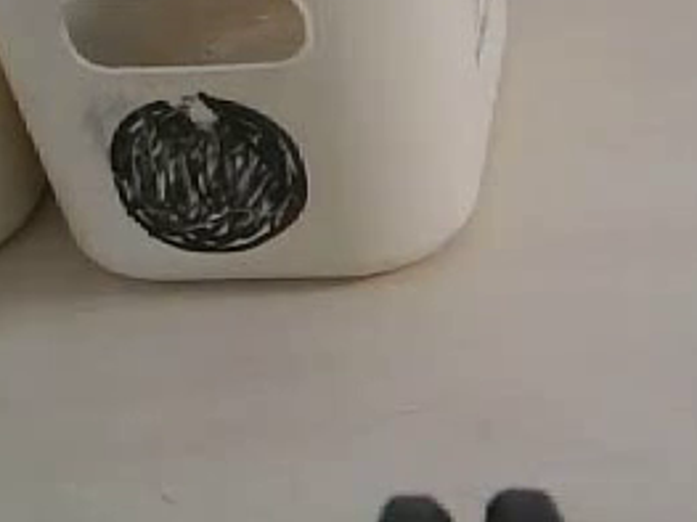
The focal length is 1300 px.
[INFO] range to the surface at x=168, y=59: 0.456 m
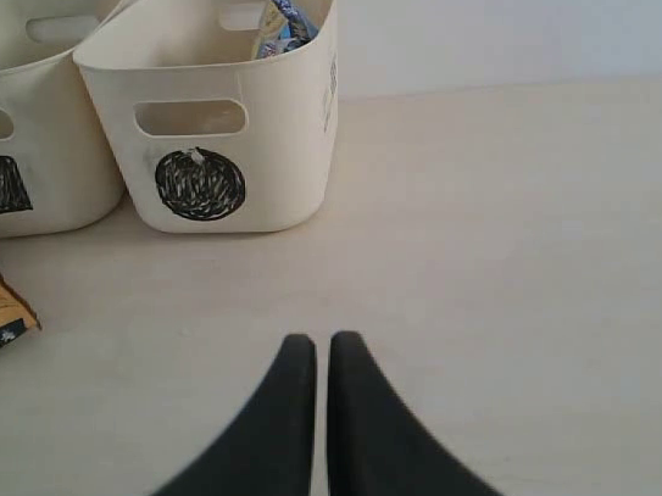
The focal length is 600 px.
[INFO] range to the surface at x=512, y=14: 0.617 m
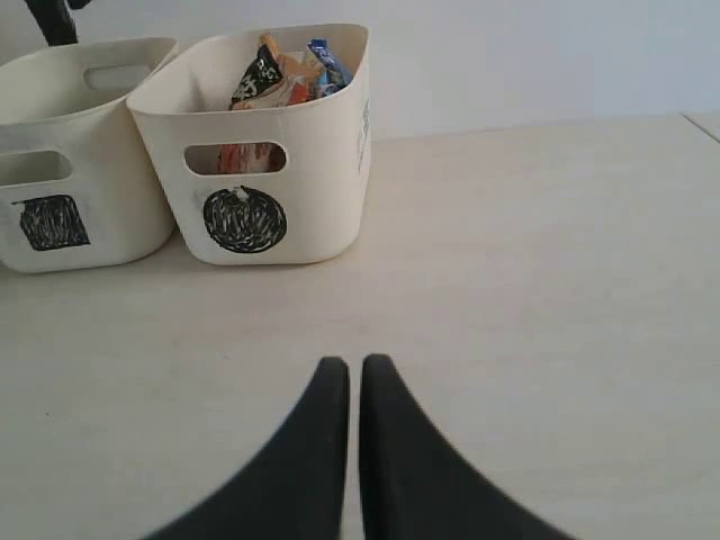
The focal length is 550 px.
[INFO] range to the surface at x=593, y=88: 0.645 m
